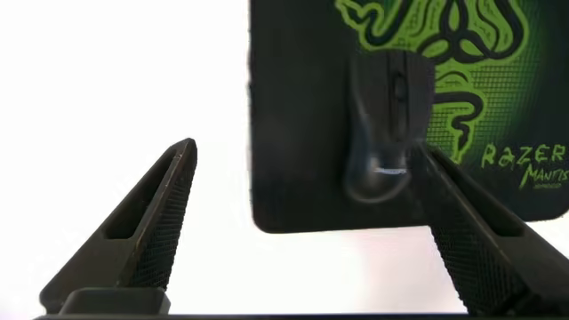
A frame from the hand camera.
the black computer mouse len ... 11 cm
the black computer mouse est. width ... 5 cm
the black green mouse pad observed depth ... 21 cm
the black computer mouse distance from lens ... 19 cm
